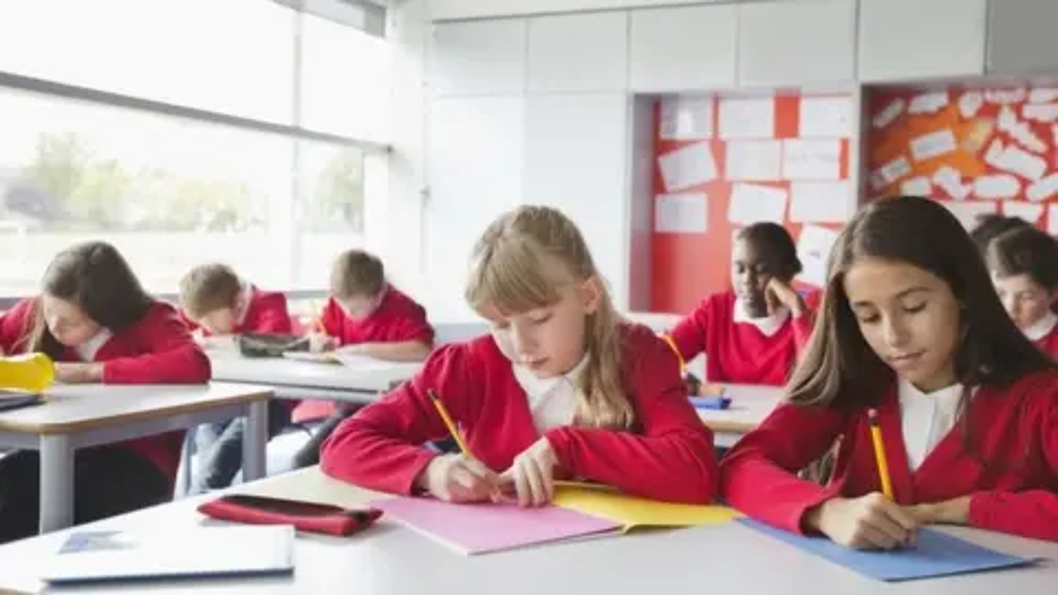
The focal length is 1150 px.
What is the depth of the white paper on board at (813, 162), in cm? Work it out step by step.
Edge pixels: (782, 159), (842, 159)
Real span ~ 29.0 cm
Span in pixels = 842 - 782 = 60 px
Depth = focal length * real span / span in pixels = 1150 * 29.0 / 60 = 555.8 cm
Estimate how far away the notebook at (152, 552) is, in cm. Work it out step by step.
Edge pixels: (47, 558), (294, 547)
Real span ~ 26.2 cm
Span in pixels = sqrt((294 - 47)**2 + (558 - 547)**2) = 247 px
Depth = focal length * real span / span in pixels = 1150 * 26.2 / 247 = 122.0 cm
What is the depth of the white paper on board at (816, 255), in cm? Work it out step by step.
Edge pixels: (822, 224), (804, 280)
Real span ~ 28.7 cm
Span in pixels = sqrt((822 - 804)**2 + (280 - 224)**2) = 59 px
Depth = focal length * real span / span in pixels = 1150 * 28.7 / 59 = 559.4 cm
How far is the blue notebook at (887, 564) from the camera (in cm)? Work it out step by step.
Edge pixels: (739, 520), (1036, 561)
Real span ~ 33.0 cm
Span in pixels = sqrt((1036 - 739)**2 + (561 - 520)**2) = 300 px
Depth = focal length * real span / span in pixels = 1150 * 33.0 / 300 = 126.5 cm
